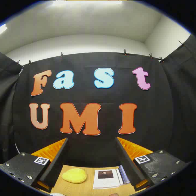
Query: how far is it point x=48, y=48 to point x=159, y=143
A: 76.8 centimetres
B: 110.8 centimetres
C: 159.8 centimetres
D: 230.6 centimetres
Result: D
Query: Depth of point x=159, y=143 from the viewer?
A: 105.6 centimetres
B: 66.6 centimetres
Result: B
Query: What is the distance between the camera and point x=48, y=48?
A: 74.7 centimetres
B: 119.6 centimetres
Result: B
